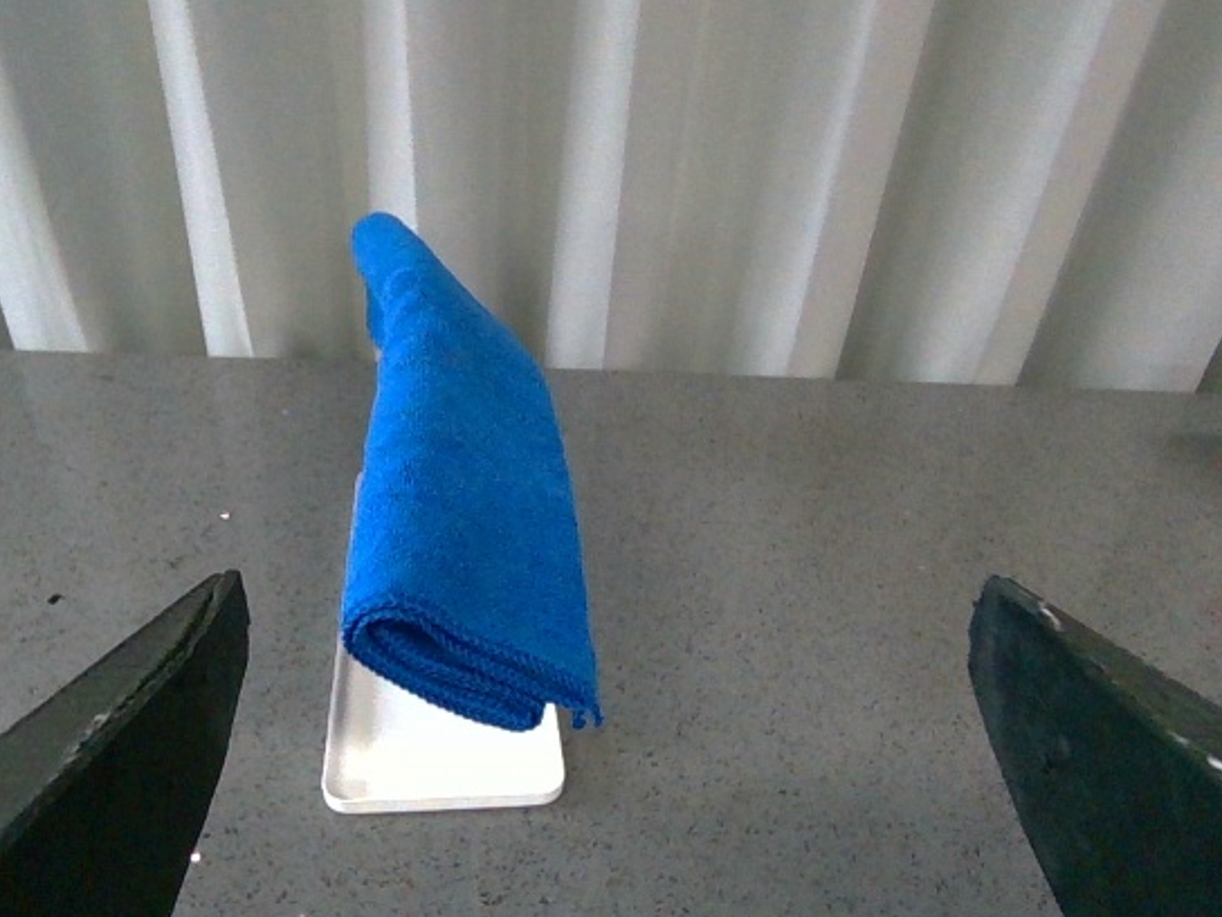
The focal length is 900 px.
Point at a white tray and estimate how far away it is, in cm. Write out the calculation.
Position in the image: (452, 776)
Edge pixels: (329, 728), (561, 755)
Apparent size = √((561 − 329)² + (755 − 728)²) = 234 px
True size ≈ 10.8 cm
Distance from the camera = focal length × true size ÷ apparent size = 900 × 10.8 ÷ 234 = 41.5 cm
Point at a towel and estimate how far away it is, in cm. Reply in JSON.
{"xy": [468, 479], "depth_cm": 32.1}
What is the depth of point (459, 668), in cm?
28.4
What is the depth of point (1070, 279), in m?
0.741
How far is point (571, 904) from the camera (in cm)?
34.8
